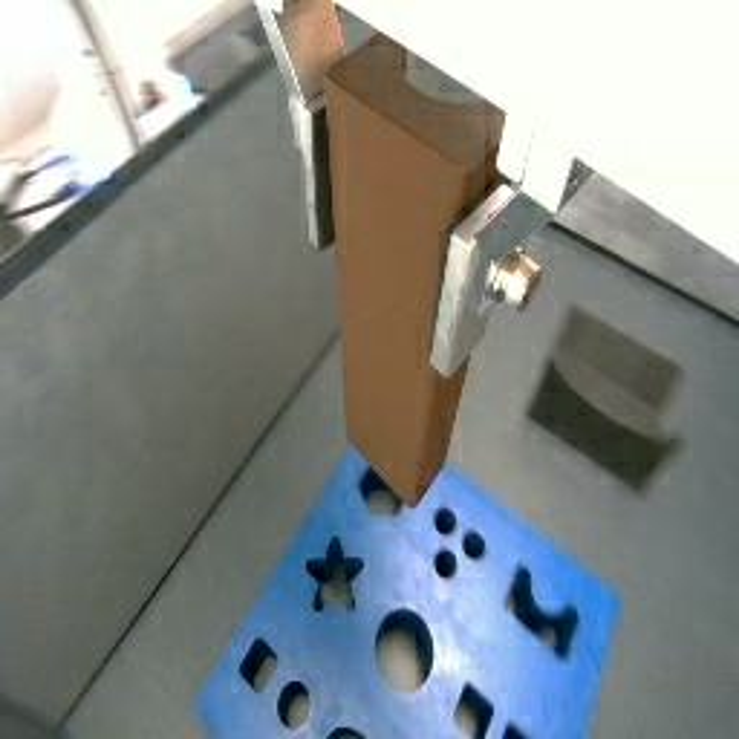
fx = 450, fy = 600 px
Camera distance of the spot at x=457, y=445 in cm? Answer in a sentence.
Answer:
From the lens, the spot at x=457, y=445 is about 45.8 cm away.
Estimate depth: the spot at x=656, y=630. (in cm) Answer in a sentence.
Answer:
Along the camera's viewing axis, the spot at x=656, y=630 is 38.0 cm out.
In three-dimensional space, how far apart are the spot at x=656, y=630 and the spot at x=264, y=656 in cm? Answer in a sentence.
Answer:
The vector from the spot at x=656, y=630 to the spot at x=264, y=656 has a length of 32.9 cm.
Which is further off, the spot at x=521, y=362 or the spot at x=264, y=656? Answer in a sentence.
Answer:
Of the spot at x=521, y=362 and the spot at x=264, y=656, the camera is farther from the spot at x=521, y=362.
